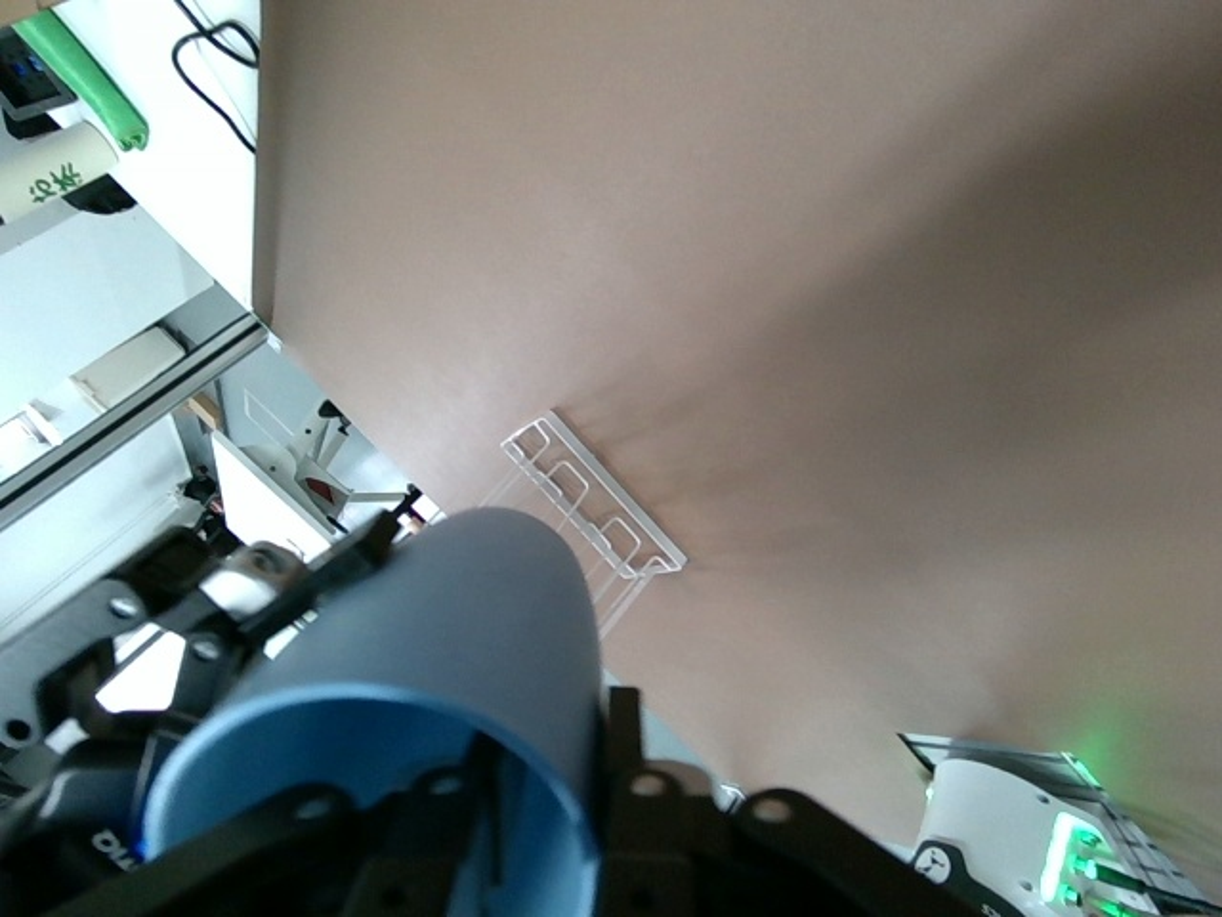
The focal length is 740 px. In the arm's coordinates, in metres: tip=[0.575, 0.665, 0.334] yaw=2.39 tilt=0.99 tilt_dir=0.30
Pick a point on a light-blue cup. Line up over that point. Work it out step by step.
Light-blue cup: pixel (468, 639)
Going straight down, the gripper lands at: (1041, 104)
Error right in the image ≈ -0.016 m
Error up in the image ≈ 0.039 m (as if seen from straight overhead; perspective puts the point's pixel below the landing spot)
Image right, in the arm's axes = (cos(yaw), sin(yaw)) = (cos(2.39), sin(2.39)) = (-0.731, 0.683)
Image up, in the arm's axes = (-sin(yaw), cos(yaw)) = (-0.683, -0.731)
Move = error right × image right + error up × image up = -0.016 × (-0.731, 0.683) + 0.039 × (-0.683, -0.731) = (-0.015, -0.039) m
Target = tip + move = (0.575, 0.665) + (-0.015, -0.039) = (0.560, 0.626) m
Distance to move = √((-0.015)² + (-0.039)²) = 0.042 m
Lined up to begin with (within 0.02 m)? 0.042 ≥ 0.02, so no
